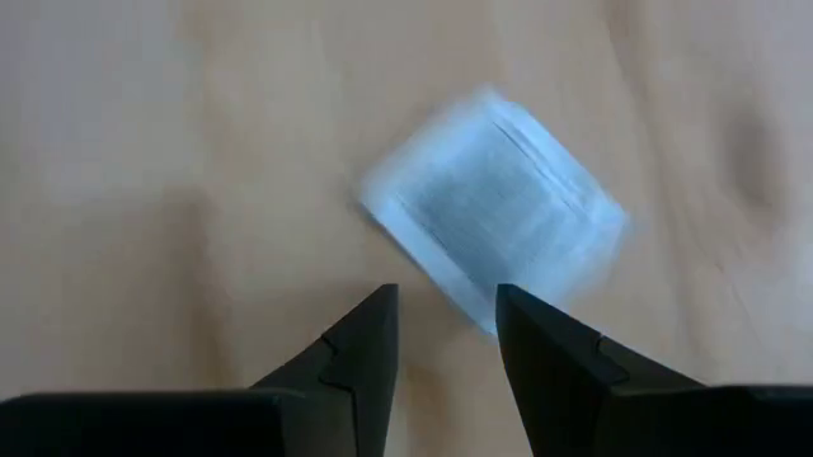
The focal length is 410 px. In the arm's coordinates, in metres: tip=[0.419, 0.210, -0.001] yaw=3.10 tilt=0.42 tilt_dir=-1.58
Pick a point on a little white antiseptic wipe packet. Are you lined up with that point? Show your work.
Little white antiseptic wipe packet: pixel (480, 196)
Going straight down, the gripper lands at: (452, 298)
Gap right in the image ≈ 0.007 m
Gap up in the image ≈ 0.028 m
Image right, in the arm's axes = (cos(yaw), sin(yaw)) = (cos(3.10), sin(3.10)) = (-0.999, 0.042)
Image up, in the arm's axes = (-sin(yaw), cos(yaw)) = (-0.042, -0.999)
Move = gap right × image right + gap up × image up = 0.007 × (-0.999, 0.042) + 0.028 × (-0.042, -0.999) = (-0.008, -0.028) m
New position = tip + move = (0.419, 0.210) + (-0.008, -0.028) = (0.411, 0.182) m
Distance to move = √((-0.008)² + (-0.028)²) = 0.029 m
Lined up (within 0.02 m)? 0.029 ≥ 0.02, so no
